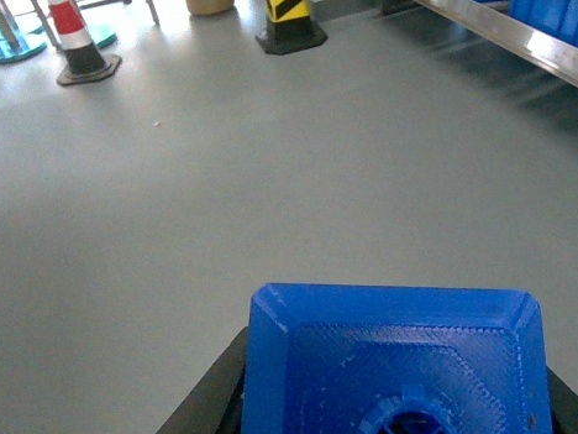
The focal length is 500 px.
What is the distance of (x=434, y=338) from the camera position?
6.7 cm

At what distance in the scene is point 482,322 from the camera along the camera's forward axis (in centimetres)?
6.7

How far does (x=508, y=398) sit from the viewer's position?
0.06 metres

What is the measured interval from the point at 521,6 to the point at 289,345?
187.2cm

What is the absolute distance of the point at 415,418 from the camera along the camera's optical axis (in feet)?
0.21

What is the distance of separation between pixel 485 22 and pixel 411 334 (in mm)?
1942

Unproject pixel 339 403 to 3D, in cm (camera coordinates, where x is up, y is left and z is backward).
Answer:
(-2.5, -0.7, -6.5)

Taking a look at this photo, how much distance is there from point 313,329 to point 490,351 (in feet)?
0.08

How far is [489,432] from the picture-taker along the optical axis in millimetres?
64

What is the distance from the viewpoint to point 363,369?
0.217 ft

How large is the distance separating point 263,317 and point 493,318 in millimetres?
32

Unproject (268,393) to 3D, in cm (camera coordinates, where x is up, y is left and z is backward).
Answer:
(-2.4, 0.3, -6.9)

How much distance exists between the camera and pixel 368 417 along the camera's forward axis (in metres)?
0.07

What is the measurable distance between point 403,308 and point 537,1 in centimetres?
181.1

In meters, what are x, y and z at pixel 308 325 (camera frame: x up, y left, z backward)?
(-0.015, -0.003, -0.069)

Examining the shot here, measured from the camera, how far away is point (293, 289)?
0.08 m

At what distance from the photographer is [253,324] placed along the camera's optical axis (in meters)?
0.07
